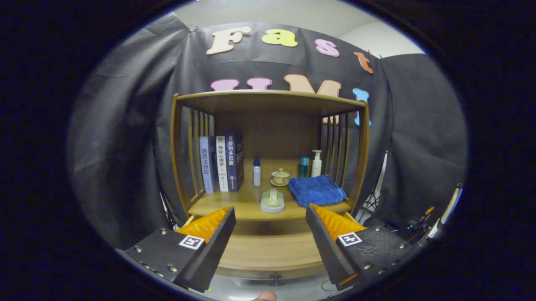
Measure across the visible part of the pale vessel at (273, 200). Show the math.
Real size: about 7.2 cm
Opposite edges: (261, 200), (284, 200)
Size in the image = 284 - 261 = 23 px
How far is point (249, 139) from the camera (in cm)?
65.9
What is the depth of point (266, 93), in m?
0.298
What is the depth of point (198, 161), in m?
0.452
